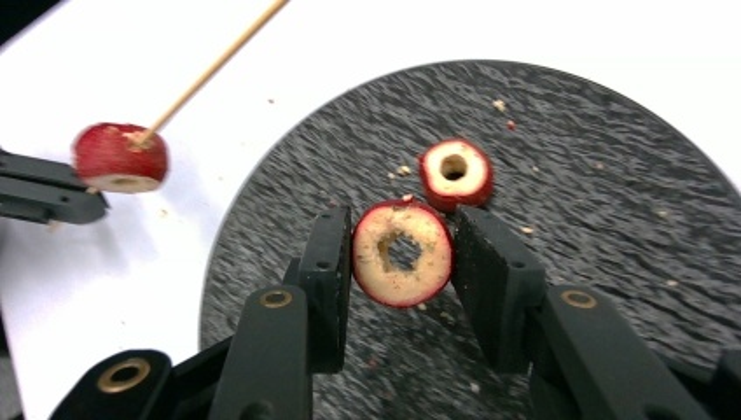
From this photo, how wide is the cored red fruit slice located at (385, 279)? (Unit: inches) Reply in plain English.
To fit around the cored red fruit slice located at (385, 279), the fingers should spread 0.9 in.
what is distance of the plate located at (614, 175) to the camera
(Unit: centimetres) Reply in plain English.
The plate located at (614, 175) sits 14.6 cm from the camera.
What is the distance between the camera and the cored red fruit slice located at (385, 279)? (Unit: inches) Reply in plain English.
In camera coordinates, the cored red fruit slice located at (385, 279) has a depth of 3.3 in.
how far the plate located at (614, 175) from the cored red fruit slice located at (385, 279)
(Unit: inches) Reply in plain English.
The vector from the plate located at (614, 175) to the cored red fruit slice located at (385, 279) has a length of 4.5 in.
